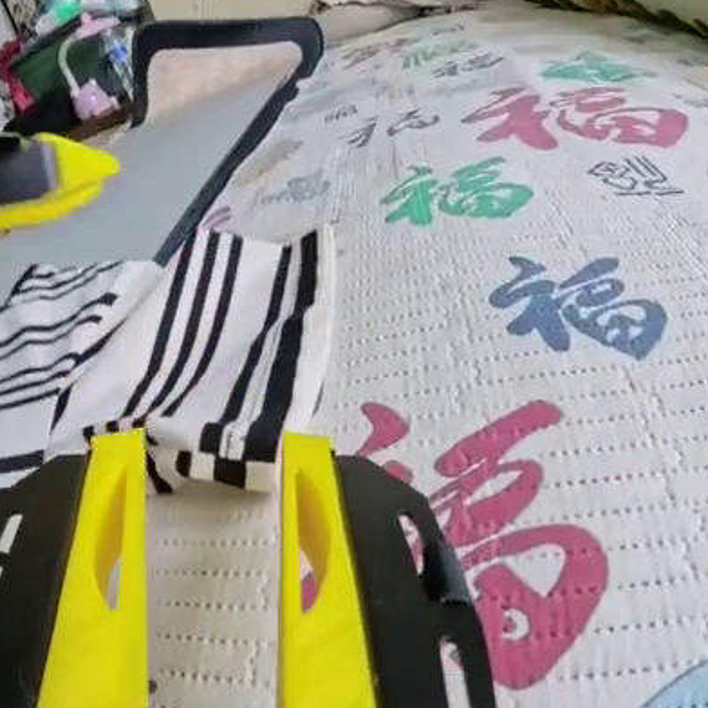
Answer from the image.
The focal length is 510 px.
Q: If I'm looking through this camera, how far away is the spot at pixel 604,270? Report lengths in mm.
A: The range from the camera to the spot at pixel 604,270 is 298 millimetres.
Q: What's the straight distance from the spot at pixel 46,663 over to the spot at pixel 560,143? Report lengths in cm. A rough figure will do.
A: As the crow flies, the spot at pixel 46,663 to the spot at pixel 560,143 is 53 centimetres.
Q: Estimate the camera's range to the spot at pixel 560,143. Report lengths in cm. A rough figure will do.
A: The spot at pixel 560,143 appears at a camera distance of 46 centimetres.
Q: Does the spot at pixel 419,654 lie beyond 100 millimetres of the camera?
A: no
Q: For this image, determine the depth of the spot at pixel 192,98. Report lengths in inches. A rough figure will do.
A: The camera is separated from the spot at pixel 192,98 by 53 inches.
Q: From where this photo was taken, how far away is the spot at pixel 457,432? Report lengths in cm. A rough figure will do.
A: The range from the camera to the spot at pixel 457,432 is 23 centimetres.
